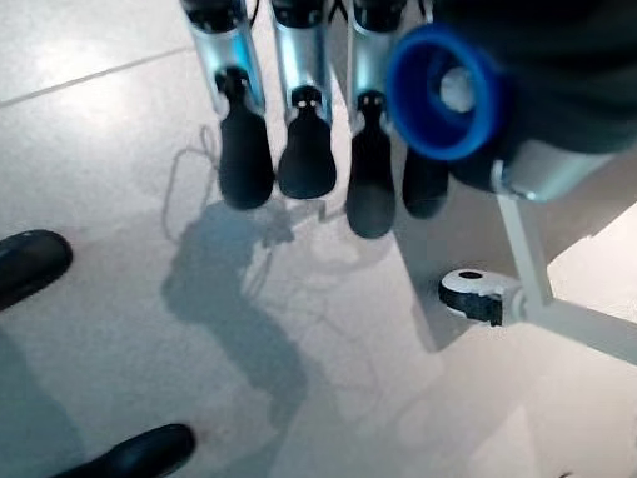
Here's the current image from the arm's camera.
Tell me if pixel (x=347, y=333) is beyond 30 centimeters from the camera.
Yes
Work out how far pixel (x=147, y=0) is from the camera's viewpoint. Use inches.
Around 20.5 inches.
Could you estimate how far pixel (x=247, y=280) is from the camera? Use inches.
About 24.0 inches.
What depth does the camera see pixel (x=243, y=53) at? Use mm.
That's 109 millimeters.
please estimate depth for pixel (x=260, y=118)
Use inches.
About 4.6 inches.
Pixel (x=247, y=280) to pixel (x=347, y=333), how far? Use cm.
It's about 20.7 centimeters.
